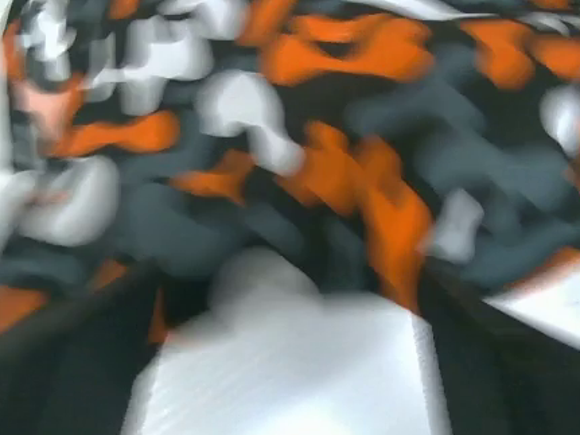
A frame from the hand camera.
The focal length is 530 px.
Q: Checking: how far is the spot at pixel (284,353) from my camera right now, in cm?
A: Approx. 32.6 centimeters
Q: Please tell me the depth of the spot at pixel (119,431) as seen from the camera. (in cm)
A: Approx. 11.4 centimeters
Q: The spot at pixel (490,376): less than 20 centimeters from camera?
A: Yes
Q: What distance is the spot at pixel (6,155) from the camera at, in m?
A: Approx. 0.300 meters
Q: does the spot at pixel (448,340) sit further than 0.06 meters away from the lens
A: Yes
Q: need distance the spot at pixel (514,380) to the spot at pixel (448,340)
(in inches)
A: Approx. 1.4 inches
